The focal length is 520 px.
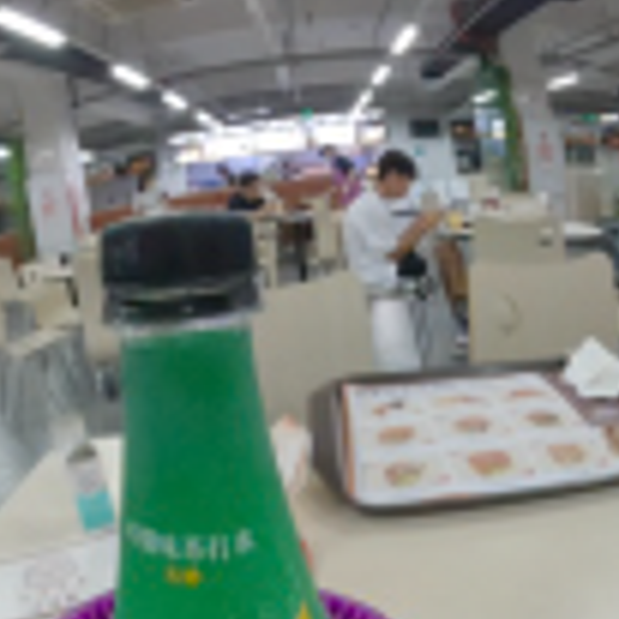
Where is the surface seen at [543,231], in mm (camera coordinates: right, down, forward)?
(856, -308, 1763)

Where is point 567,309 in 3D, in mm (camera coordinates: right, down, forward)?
(460, -16, 850)

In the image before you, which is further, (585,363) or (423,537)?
(585,363)

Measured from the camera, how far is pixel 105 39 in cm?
540.5

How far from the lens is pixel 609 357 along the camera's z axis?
23.87 inches

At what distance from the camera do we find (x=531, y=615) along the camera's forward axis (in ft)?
0.921

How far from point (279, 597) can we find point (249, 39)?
7.298 metres

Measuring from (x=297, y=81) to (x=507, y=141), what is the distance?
10.762ft

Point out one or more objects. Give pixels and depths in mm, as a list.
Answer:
- green plastic bottle (207, 507): 80 mm
- tray (501, 441): 500 mm
- person (393, 255): 2523 mm
- white table (549, 597): 293 mm

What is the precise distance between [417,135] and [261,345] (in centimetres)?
776.1

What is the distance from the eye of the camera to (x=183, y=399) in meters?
0.081

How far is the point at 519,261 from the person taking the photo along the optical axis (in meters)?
1.781

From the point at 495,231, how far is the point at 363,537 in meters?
1.611

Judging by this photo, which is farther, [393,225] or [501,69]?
[501,69]

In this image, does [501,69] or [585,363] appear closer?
[585,363]

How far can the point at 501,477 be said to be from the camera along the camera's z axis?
1.440 feet

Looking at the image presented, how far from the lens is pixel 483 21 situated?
5.469 m

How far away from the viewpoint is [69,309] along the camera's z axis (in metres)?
2.997
